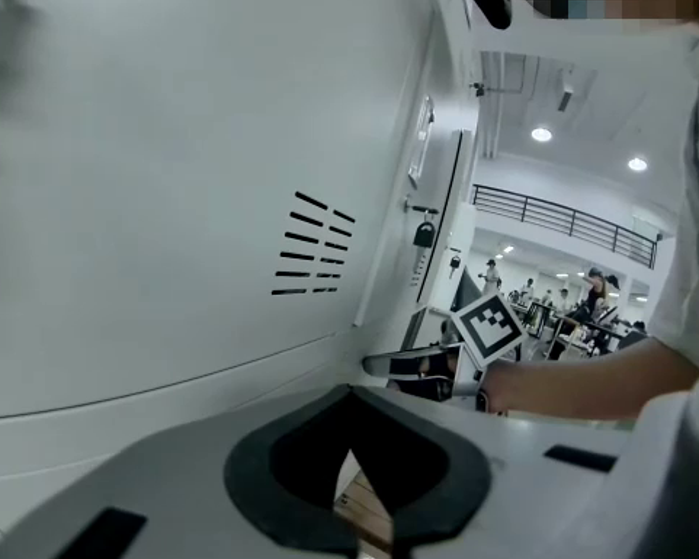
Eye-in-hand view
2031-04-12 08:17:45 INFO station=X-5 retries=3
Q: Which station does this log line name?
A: Station X-5
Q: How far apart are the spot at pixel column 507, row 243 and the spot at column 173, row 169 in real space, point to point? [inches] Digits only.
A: 275.7
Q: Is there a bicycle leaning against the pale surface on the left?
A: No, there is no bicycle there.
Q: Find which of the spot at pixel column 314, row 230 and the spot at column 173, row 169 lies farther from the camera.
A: spot at pixel column 314, row 230
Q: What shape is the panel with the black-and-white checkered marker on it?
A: It looks square, tilted on one corner.
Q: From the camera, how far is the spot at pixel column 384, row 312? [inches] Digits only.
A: 11.4
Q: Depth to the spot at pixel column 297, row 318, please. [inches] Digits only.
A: 5.6
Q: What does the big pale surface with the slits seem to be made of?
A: It seems to be made of painted metal.
